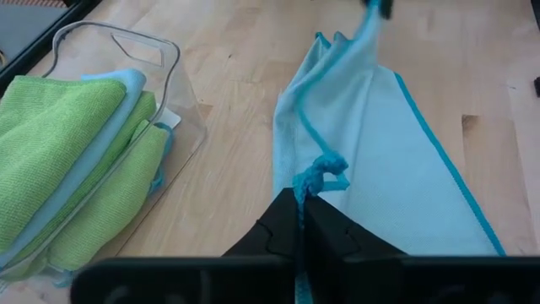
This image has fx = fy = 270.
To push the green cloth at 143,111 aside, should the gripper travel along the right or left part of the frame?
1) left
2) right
1)

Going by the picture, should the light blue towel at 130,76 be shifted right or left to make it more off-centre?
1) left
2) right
1)

